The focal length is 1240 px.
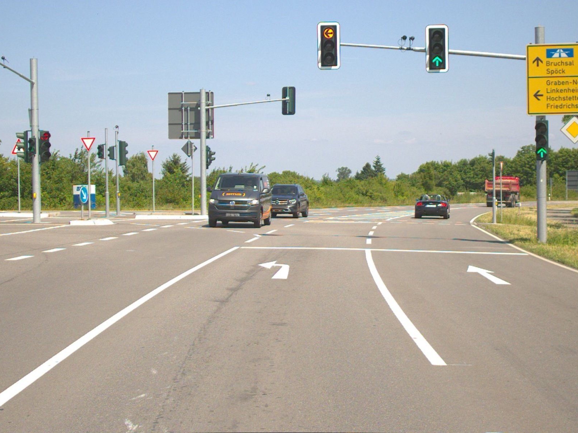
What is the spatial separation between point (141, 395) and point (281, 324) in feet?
15.6

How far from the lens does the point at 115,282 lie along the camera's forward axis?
19.4 m

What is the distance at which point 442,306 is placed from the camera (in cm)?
1602

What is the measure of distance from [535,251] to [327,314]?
55.1 feet

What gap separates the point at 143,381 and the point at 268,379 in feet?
3.22

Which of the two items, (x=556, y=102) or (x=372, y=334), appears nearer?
(x=372, y=334)

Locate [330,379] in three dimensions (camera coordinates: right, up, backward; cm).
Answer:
(33, -129, -983)

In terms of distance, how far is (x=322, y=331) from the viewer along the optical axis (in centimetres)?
1310

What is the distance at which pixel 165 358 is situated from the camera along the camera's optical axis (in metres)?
11.0

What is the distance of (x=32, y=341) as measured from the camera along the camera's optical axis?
12029mm

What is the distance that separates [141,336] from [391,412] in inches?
183

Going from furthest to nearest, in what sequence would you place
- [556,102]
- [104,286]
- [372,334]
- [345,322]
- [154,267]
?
[556,102] > [154,267] > [104,286] > [345,322] > [372,334]

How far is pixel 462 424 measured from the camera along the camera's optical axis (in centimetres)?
816

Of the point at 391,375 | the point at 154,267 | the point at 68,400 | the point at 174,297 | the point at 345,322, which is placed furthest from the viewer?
the point at 154,267

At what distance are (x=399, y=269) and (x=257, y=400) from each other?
14407 millimetres

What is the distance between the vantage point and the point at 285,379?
9.84 meters

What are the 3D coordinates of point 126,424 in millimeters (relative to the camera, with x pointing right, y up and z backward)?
(-1045, -1334, -7959)

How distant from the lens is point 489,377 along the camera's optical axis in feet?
33.0

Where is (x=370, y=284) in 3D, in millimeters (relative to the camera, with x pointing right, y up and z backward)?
(1263, -1045, -19092)

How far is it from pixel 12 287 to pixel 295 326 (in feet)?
20.8

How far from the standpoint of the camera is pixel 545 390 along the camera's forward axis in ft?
31.0

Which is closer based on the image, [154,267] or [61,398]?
[61,398]

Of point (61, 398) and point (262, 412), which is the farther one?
point (61, 398)
